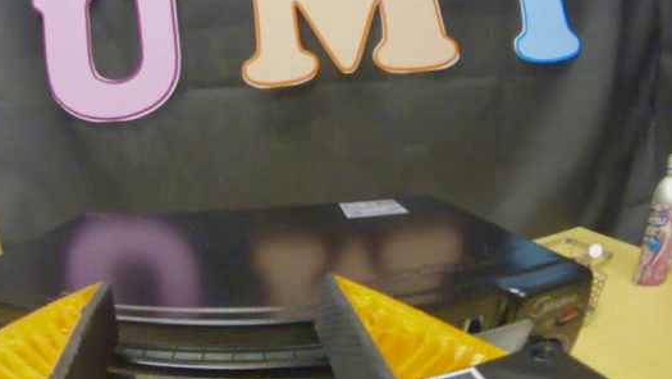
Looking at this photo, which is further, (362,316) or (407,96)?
(407,96)

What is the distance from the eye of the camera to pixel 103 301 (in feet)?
0.423

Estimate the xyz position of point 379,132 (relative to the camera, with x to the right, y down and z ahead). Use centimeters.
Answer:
(7.0, -9.9, 65.4)

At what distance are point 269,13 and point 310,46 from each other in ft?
0.287

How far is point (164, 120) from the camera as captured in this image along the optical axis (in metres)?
0.604

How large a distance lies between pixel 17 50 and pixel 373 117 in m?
0.638

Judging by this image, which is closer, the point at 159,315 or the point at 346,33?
the point at 159,315

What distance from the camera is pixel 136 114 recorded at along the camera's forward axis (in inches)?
23.42

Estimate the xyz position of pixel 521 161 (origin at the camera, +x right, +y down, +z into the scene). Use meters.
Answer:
(0.340, -0.042, 0.708)

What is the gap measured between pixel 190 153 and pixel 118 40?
0.247m

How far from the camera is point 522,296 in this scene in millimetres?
174

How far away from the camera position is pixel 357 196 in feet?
2.205

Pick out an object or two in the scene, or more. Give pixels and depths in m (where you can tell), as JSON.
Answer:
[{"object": "oven", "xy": [272, 264], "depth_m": 0.230}, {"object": "worktop", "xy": [670, 341]}, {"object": "bottle", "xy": [663, 219]}]

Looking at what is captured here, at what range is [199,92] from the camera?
1.970 ft

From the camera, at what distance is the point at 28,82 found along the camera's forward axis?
0.557m

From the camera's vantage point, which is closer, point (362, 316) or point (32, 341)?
point (32, 341)

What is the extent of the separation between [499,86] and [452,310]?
23.62 inches

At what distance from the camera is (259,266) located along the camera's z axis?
227 millimetres
